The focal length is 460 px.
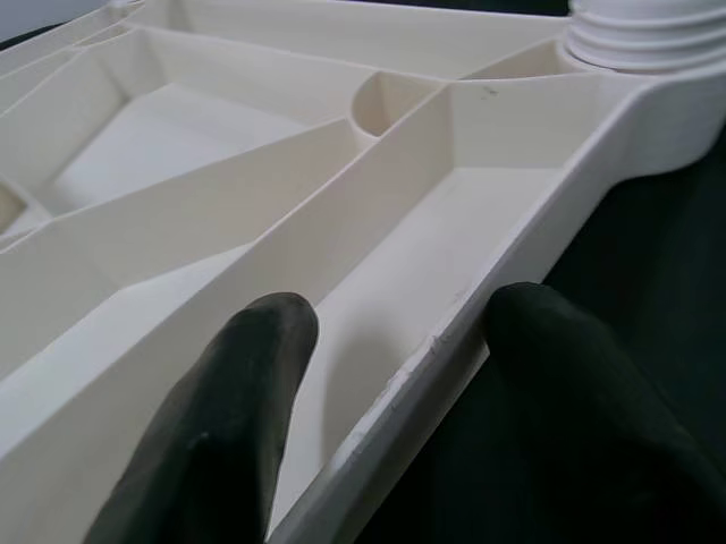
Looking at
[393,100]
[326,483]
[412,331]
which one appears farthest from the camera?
[393,100]

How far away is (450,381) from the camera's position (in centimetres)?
9.7

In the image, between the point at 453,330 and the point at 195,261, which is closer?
the point at 453,330

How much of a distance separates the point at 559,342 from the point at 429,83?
0.399 ft

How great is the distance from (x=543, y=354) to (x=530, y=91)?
10.6cm

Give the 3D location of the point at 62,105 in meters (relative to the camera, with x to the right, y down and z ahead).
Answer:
(-0.161, -0.086, 0.246)

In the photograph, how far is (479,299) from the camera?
0.09 m

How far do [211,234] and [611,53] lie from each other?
14.3 centimetres

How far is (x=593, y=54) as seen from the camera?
0.467ft

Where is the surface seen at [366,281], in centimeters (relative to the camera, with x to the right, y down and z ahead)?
(0.1, 0.5, 15.0)

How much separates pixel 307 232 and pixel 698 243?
0.378 feet

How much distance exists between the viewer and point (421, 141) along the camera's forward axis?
15.9cm

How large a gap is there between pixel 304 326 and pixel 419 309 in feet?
0.17

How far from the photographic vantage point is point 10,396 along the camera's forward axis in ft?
0.48

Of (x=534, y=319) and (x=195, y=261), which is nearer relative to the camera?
(x=534, y=319)

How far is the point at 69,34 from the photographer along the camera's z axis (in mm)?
293

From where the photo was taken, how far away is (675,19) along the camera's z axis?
12.5cm

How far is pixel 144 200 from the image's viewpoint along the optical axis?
155mm

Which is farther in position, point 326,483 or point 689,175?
point 689,175

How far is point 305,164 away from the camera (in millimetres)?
162

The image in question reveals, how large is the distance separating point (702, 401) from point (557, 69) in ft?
0.38

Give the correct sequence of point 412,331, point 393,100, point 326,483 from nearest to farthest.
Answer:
point 326,483
point 412,331
point 393,100

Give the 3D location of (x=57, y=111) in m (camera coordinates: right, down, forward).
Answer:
(-0.162, -0.082, 0.243)
